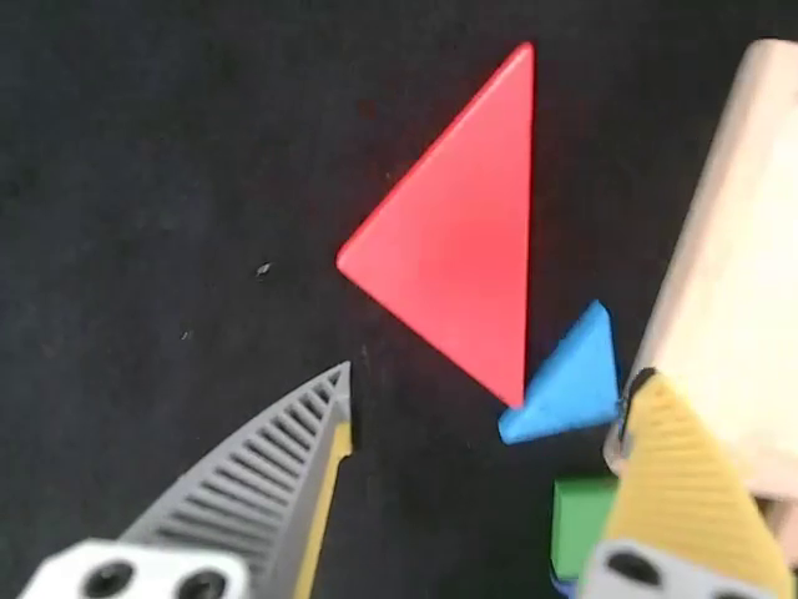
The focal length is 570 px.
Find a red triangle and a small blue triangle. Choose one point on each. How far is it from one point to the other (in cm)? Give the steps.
Red triangle: at (439, 255), depth ≈ 14.3 cm
Small blue triangle: at (571, 393), depth ≈ 15.9 cm
Offset across the image ≈ 5.4 cm
Depth offset = 15.9 − 14.3 = 1.6 cm
Straight-line distance = √(offset across the image² + depth offset²) = √(5.4² + 1.6²) = 5.6 cm
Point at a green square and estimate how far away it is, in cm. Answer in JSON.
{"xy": [582, 502], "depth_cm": 17.4}
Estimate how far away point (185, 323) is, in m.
0.16
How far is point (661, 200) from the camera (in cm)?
14.4
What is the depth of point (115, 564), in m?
0.07
